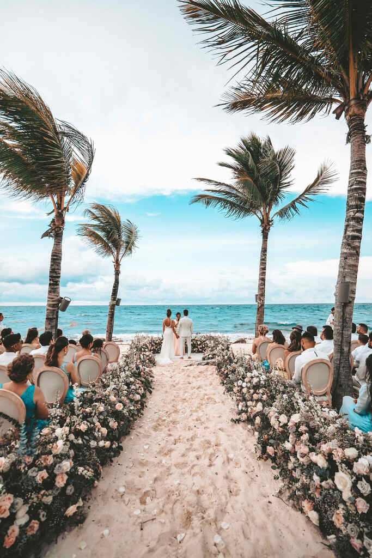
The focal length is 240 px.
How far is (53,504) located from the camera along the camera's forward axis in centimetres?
208

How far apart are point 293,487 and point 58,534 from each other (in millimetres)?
2293

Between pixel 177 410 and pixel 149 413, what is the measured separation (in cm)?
57

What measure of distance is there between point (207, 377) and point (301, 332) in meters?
2.88

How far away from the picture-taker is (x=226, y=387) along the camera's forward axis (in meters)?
5.64

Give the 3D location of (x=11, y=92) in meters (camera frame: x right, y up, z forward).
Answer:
(-3.61, 3.84, 5.03)

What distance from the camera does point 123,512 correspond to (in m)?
2.53

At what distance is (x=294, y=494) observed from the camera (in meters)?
2.58

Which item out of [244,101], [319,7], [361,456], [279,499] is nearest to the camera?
[361,456]

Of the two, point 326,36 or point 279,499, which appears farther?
point 326,36

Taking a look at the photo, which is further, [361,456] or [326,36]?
[326,36]

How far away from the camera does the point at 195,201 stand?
11586 mm

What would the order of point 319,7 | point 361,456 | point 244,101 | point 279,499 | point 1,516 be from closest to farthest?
point 1,516, point 361,456, point 279,499, point 319,7, point 244,101

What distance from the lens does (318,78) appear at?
4617 mm

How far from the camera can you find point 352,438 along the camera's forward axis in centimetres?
227

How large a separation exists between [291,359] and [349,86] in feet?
16.2

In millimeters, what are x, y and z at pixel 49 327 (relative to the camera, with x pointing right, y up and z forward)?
(-3695, -1323, 6602)

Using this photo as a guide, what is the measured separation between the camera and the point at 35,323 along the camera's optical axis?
44250 mm

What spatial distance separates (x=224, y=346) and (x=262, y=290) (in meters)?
3.41

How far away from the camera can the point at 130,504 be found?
8.66 feet

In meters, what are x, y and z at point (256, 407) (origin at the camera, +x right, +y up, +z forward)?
(1.04, -1.90, 3.60)

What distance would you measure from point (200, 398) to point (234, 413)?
3.42 ft

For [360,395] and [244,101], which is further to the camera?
[244,101]
